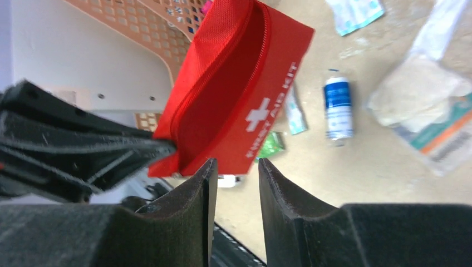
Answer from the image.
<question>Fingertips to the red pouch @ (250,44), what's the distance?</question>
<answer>My estimate: 9.2 centimeters.</answer>
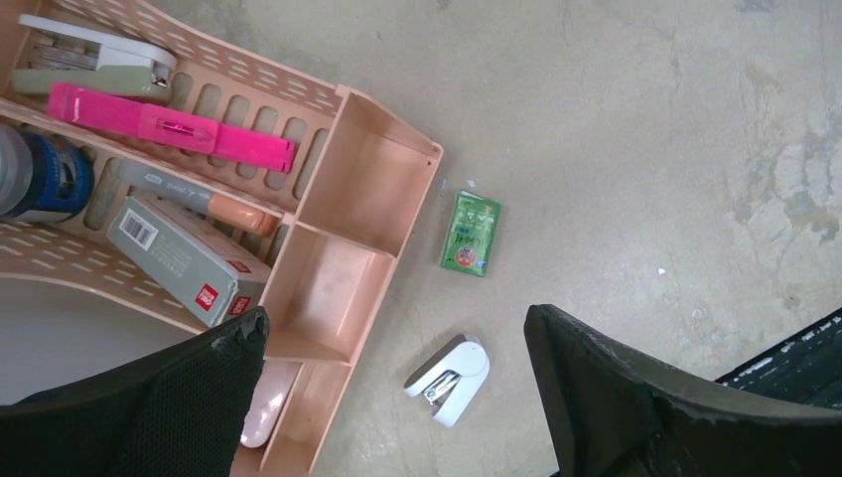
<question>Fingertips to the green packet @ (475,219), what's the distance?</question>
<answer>My estimate: 17.5 centimeters.</answer>
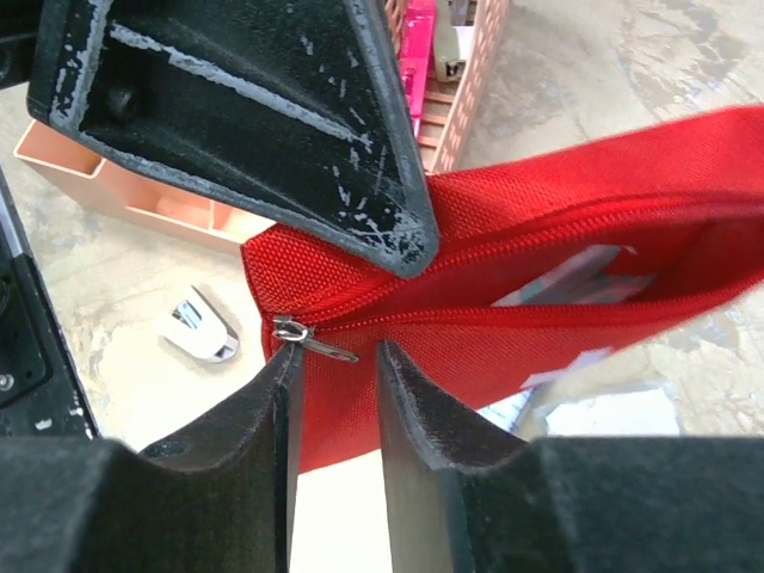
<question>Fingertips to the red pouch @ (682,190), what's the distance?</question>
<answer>My estimate: 9.5 centimeters.</answer>
